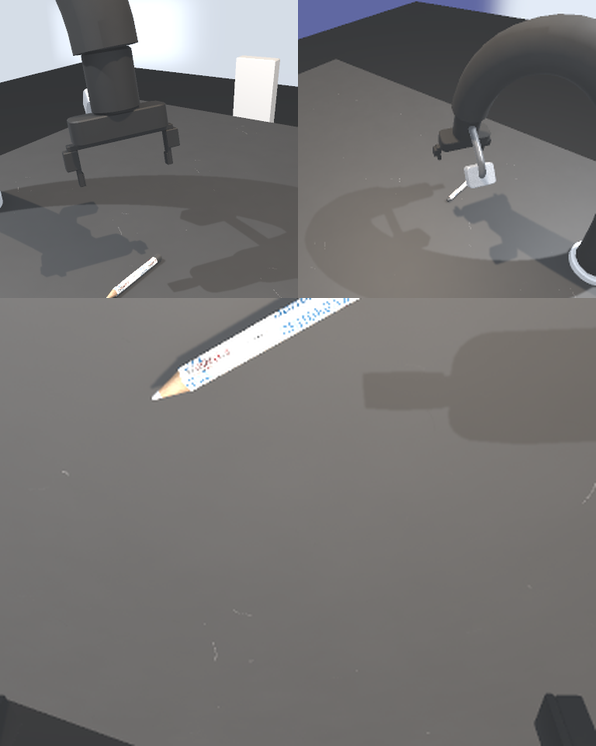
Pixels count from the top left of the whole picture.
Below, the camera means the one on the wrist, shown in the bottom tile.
Q1. Looking at this photo, what's the depth of the pencil at (287, 321)? No need to be exact.
A1. 0.21 m.

Q2. Depth ordering question: the point at (472, 366) in front of the point at (444, 744) relative to the camera? Return a boolean.
A2. True

Q3. Tell me: the point at (118, 472) or the point at (549, 615), which is nearer the camera?
A3. The point at (118, 472).

Q4. Please determine whether the point at (142, 736) is closer to the camera than the point at (446, 483). Return a boolean.
A4. False

Q5. Tell me the distance between the camera and the point at (90, 513). No need to be exact.
A5. 0.29 m.

